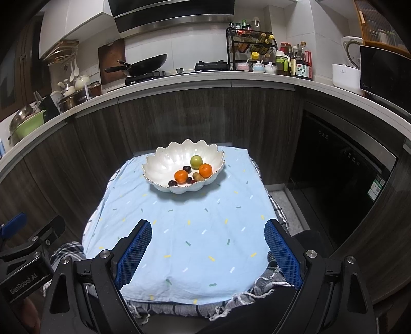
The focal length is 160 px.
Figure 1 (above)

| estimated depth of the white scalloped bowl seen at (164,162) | 60.4cm |
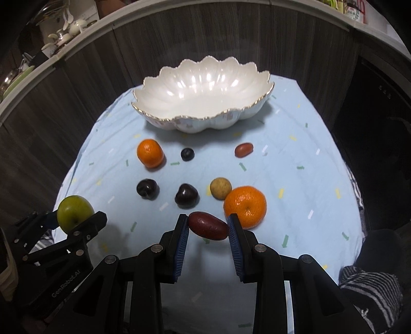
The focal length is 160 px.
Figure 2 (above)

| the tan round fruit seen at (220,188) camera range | 18.8cm |
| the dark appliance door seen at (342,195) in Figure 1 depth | 48.9cm |
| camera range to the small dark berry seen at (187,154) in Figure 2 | 23.7cm |
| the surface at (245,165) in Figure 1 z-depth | 57.4cm |
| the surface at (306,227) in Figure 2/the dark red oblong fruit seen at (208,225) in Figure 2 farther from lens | The surface at (306,227) in Figure 2 |
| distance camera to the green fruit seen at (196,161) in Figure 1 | 56.1cm |
